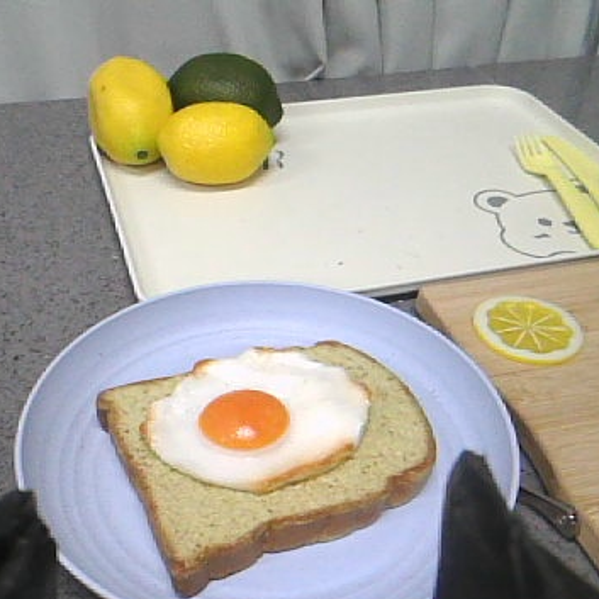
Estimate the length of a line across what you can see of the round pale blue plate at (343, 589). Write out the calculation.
Real size: about 21.6 cm
Opposite edges: (16, 465), (518, 465)
Size in the image = 518 - 16 = 502 px
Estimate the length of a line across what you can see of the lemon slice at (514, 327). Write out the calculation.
Real size: about 5.9 cm
Opposite edges: (474, 321), (583, 339)
Size in the image = sqrt((583 - 474)^2 + (339 - 321)^2) = 110 px
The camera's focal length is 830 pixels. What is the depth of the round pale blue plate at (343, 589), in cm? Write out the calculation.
Depth = focal length * real size / size in the image = 830 * 21.6 / 502 = 35.7 cm
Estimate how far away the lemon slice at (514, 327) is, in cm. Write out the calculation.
Depth = focal length * real size / size in the image = 830 * 5.9 / 110 = 44.5 cm
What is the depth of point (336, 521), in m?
0.357
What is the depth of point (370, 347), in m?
0.449
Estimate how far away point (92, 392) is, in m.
0.418
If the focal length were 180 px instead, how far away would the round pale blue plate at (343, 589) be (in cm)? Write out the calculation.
Depth = focal length * real size / size in the image = 180 * 21.6 / 502 = 7.7 cm
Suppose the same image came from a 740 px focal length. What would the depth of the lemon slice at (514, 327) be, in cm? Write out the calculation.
Depth = focal length * real size / size in the image = 740 * 5.9 / 110 = 39.7 cm
